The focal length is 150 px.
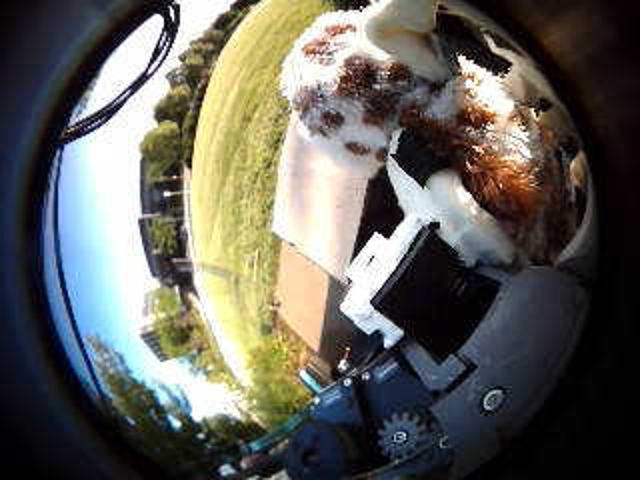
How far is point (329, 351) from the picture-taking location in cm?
139.5

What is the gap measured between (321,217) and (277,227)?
24.5 cm

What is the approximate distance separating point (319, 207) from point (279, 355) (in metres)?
2.053

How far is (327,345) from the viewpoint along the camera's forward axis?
1.392 metres

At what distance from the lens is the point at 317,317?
4.589ft

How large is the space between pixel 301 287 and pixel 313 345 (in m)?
0.795

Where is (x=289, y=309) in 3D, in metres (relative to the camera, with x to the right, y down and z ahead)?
(-0.355, 0.878, 1.714)

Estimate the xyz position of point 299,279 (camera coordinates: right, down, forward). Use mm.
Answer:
(-190, 419, 1458)

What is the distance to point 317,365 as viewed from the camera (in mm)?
325

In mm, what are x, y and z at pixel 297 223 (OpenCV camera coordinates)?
(-74, -47, 524)

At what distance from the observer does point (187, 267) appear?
1.354 m

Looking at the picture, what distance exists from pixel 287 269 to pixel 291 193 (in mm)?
1184

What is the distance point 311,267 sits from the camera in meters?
1.310

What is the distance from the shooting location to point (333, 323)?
4.157 feet

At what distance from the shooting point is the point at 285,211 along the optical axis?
556mm

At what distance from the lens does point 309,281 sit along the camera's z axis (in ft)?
4.472

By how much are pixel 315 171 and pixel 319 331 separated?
1.543m
